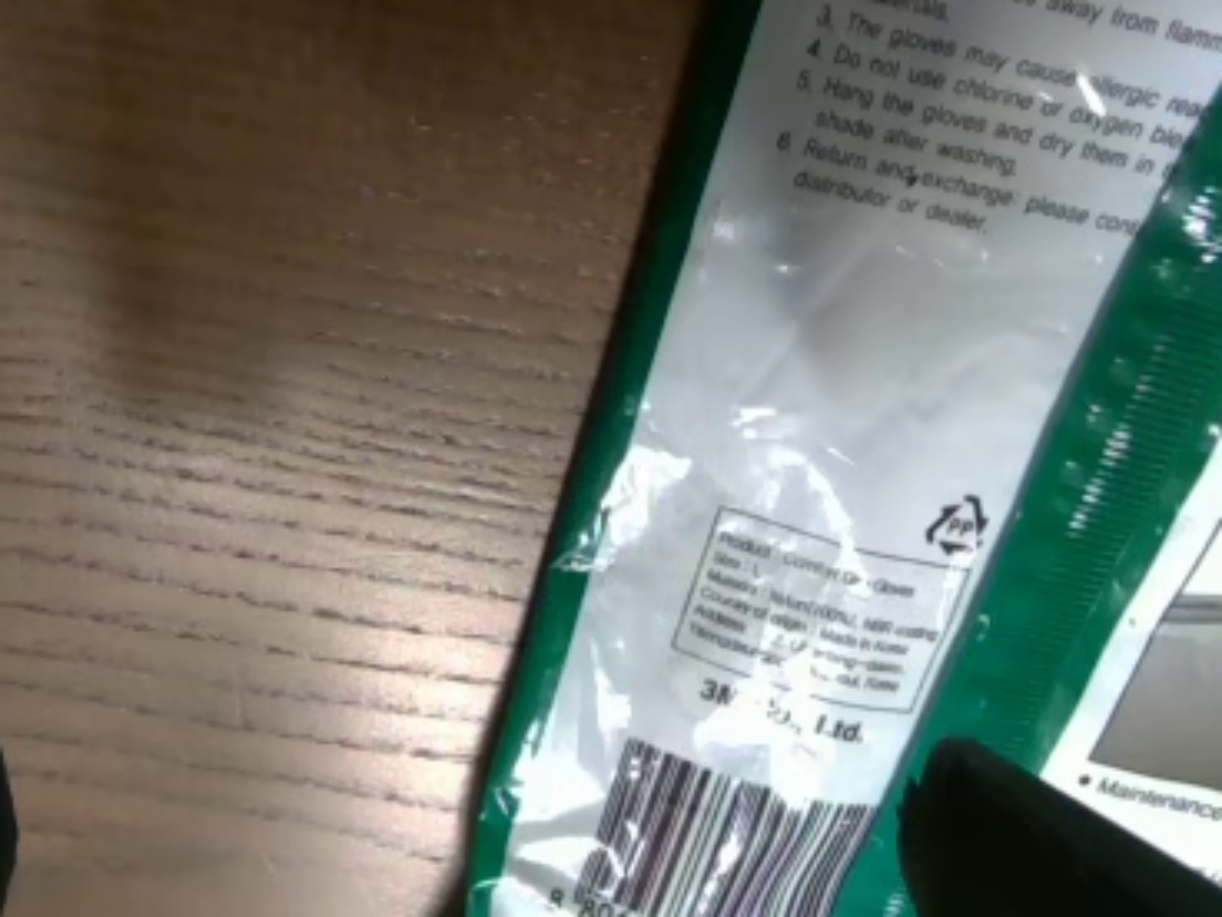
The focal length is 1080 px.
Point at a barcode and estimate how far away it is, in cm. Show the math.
Location: (722, 862)
Edges: (602, 820), (835, 887)
Size in pixels = sqrt((835 - 602)^2 + (887 - 820)^2) = 242 px
Real size: about 3.5 cm
Depth = focal length * real size / size in pixels = 1080 * 3.5 / 242 = 15.6 cm
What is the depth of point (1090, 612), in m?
0.14
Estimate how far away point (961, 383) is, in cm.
13.0
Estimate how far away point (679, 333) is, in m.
0.13
